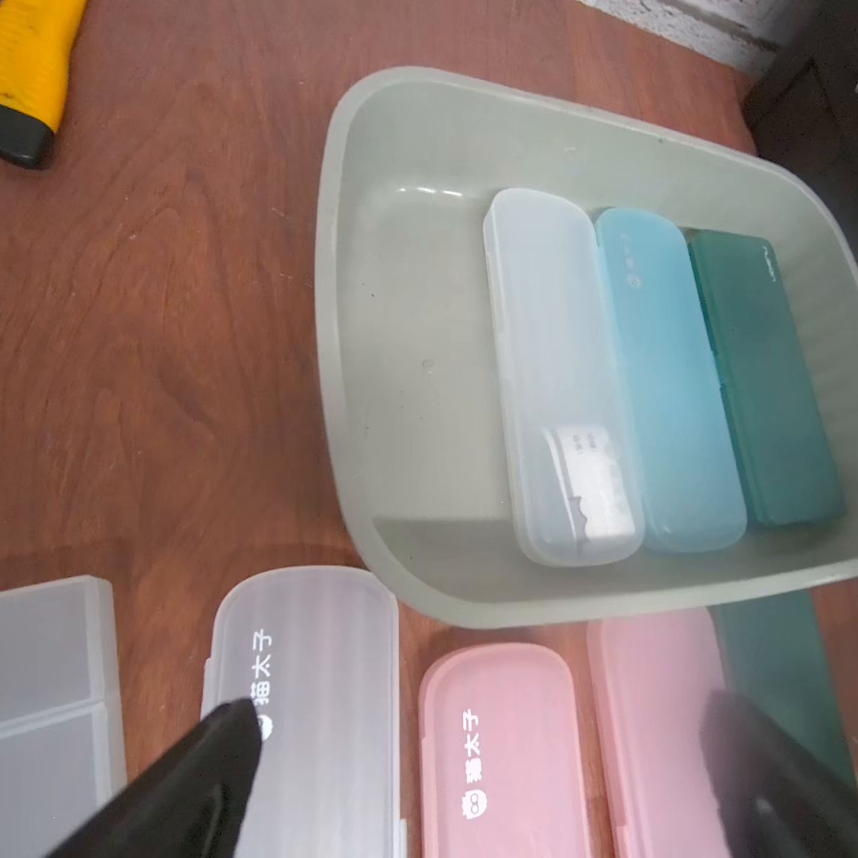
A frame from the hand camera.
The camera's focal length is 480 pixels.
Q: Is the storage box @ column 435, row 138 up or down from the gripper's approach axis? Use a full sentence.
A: In the gripper's frame, the vertical direction toward the storage box @ column 435, row 138 is up.
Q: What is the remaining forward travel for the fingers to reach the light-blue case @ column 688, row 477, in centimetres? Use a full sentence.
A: Moving straight along its axis, the tool tip reaches the level of the light-blue case @ column 688, row 477 after 18.4cm.
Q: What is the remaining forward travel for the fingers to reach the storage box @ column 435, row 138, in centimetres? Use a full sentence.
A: Moving straight along its axis, the tool tip reaches the level of the storage box @ column 435, row 138 after 24.7cm.
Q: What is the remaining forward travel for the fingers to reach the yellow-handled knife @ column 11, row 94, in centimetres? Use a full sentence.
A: Moving straight along its axis, the tool tip reaches the level of the yellow-handled knife @ column 11, row 94 after 19.9cm.
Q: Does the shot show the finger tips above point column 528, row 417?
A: No.
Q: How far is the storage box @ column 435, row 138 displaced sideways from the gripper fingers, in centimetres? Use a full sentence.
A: For the fingers to line up with the storage box @ column 435, row 138, the hand should shift 2.8cm left.
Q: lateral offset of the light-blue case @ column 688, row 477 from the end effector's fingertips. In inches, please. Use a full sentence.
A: Lining my fingers up with the light-blue case @ column 688, row 477 takes a sideways move of 4.7in right.
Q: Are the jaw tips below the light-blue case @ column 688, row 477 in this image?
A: Yes.
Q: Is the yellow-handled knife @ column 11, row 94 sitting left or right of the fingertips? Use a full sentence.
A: To reach the yellow-handled knife @ column 11, row 94, the hand has to go left.
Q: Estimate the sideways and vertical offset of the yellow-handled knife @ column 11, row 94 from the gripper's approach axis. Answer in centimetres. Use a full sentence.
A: To center the yellow-handled knife @ column 11, row 94 on the tool axis, the gripper moves 21.6cm left and 12.1cm up.
